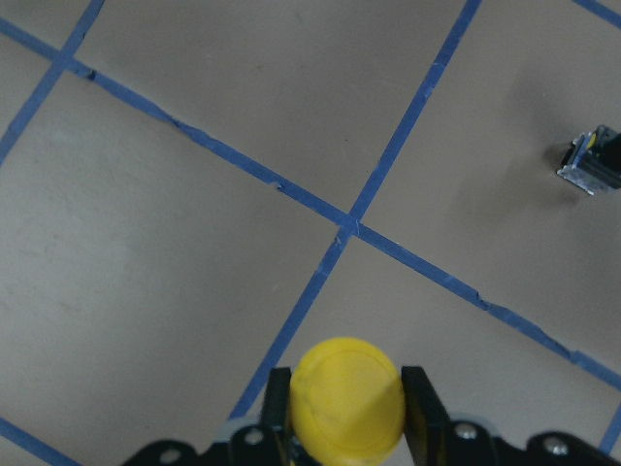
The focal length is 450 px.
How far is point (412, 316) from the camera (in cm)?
32.6
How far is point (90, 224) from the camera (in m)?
0.321
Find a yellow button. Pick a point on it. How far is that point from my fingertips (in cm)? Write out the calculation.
Where the fingertips would meet: at (346, 396), depth ≈ 16.0 cm
Yellow button: at (347, 405), depth ≈ 13.9 cm
Forward = object depth − fingertip depth = 13.9 − 16.0 = -2.1 cm
Right of the fingertips ≈ -0.1 cm
Down from the fingertips ≈ -0.5 cm
Straight-line distance = √(forward² + right² + down²) = √((-2.1)² + (-0.1)² + (-0.5)²) = 2.2 cm
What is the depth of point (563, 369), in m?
0.327
